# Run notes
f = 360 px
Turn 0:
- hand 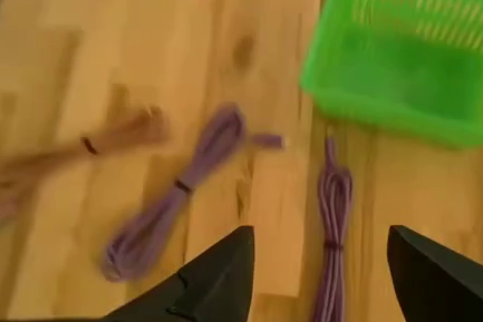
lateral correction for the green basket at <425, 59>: right
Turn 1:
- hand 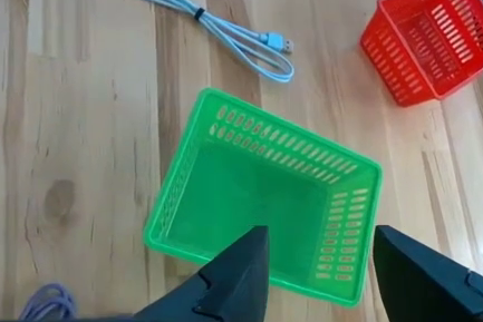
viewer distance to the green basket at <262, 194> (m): 0.300
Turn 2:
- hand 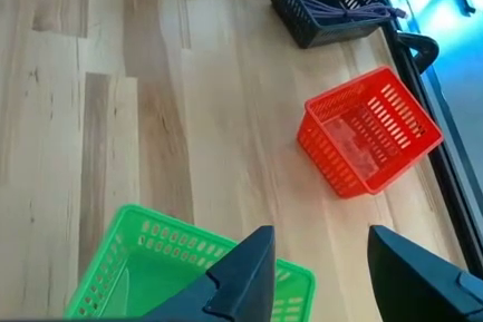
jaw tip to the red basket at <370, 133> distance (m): 0.369
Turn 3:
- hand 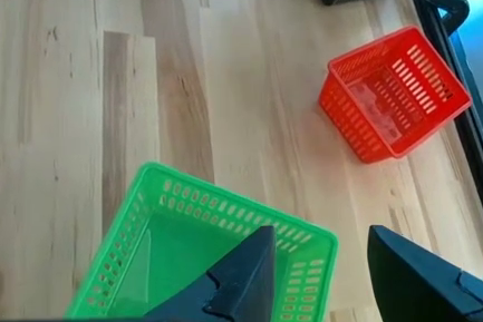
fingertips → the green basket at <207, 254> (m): 0.198
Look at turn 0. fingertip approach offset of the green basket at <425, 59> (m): 0.221
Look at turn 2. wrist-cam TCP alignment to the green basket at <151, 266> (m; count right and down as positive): [-0.120, 0.109]
